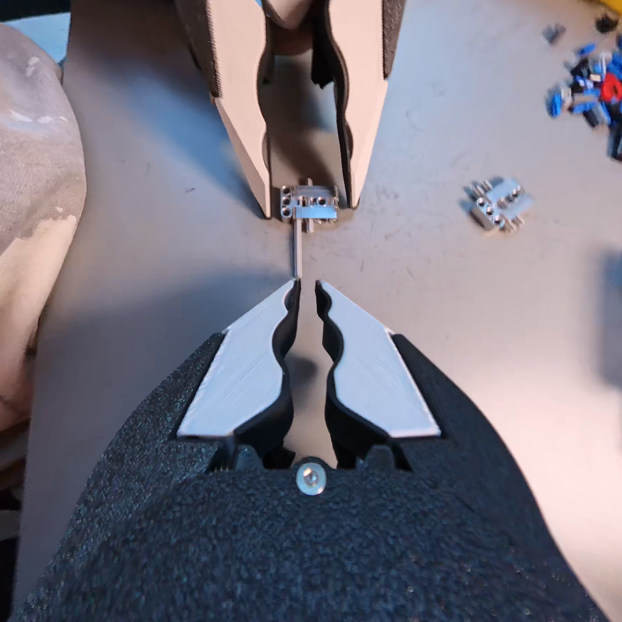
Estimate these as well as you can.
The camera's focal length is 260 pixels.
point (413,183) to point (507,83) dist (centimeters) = 12.4
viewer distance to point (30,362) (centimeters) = 15.8
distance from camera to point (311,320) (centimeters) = 16.4
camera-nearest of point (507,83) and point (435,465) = point (435,465)
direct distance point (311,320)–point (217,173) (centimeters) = 12.2
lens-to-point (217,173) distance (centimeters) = 18.2
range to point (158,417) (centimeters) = 6.7
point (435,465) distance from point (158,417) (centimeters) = 6.8
